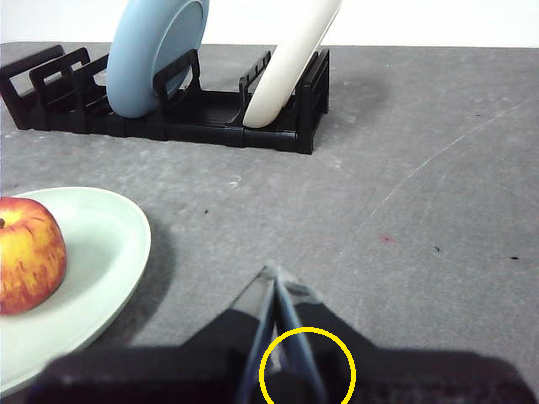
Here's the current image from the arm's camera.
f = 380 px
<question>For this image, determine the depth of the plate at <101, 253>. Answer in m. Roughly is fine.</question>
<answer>0.31</answer>
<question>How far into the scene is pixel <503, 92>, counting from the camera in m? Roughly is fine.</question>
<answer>0.50</answer>
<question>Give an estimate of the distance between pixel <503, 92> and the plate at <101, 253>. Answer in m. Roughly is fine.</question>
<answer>0.51</answer>
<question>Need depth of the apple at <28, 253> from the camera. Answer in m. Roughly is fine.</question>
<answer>0.24</answer>
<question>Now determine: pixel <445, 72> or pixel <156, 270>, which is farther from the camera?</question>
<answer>pixel <445, 72></answer>
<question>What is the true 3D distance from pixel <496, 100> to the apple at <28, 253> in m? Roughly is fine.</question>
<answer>0.52</answer>
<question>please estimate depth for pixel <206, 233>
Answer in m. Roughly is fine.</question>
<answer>0.32</answer>
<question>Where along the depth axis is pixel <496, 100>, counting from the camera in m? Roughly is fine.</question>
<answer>0.48</answer>
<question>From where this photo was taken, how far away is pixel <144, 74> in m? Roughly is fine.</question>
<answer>0.40</answer>
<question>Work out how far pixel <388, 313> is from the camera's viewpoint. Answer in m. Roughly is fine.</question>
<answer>0.25</answer>
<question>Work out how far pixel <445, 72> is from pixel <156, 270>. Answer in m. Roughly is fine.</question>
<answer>0.51</answer>
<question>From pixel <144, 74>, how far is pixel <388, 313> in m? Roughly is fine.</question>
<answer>0.33</answer>
